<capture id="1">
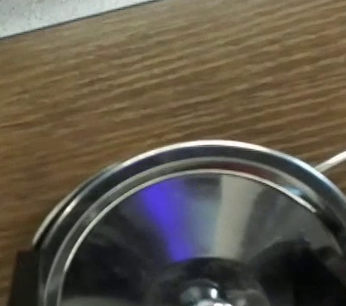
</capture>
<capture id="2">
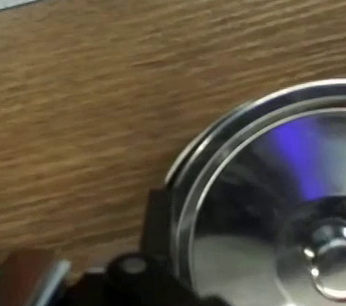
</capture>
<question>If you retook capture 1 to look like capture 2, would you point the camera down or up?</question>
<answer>Down</answer>
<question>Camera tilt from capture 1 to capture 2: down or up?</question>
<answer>Down</answer>
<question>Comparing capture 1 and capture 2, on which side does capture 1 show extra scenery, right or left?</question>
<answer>Right</answer>
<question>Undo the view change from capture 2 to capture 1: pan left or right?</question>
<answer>Left</answer>
